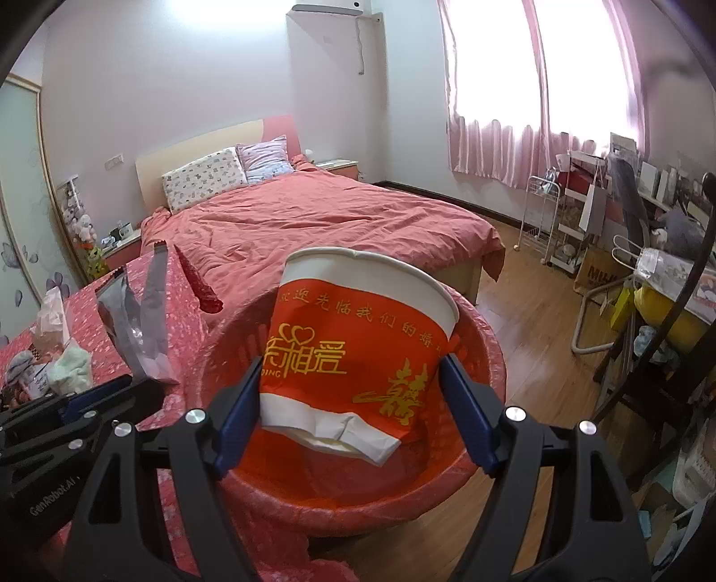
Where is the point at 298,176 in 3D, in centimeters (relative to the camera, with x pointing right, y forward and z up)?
(-44.4, 196.3, 89.6)

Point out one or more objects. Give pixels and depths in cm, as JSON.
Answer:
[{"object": "crumpled red paper cup", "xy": [358, 340], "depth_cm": 10.3}]

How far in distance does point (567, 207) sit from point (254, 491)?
79.20 inches

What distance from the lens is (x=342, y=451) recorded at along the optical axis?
8.7 cm

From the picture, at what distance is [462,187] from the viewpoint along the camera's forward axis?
92.53 inches

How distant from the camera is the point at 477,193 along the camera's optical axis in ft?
7.355

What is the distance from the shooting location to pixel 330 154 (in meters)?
2.626

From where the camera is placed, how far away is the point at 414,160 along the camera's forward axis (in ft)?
8.738

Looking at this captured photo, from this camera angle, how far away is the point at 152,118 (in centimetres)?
146.6

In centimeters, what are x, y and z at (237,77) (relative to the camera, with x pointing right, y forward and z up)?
(-105.3, 171.5, 191.5)

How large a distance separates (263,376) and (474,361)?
0.637 ft

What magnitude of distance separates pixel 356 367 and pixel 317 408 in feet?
0.068

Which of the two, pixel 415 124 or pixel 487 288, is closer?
pixel 487 288

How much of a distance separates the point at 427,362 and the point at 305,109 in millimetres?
2856

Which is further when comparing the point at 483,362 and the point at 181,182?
the point at 181,182

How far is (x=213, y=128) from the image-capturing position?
1846 mm

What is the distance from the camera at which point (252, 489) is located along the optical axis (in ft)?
0.435

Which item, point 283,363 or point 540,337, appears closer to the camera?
point 283,363
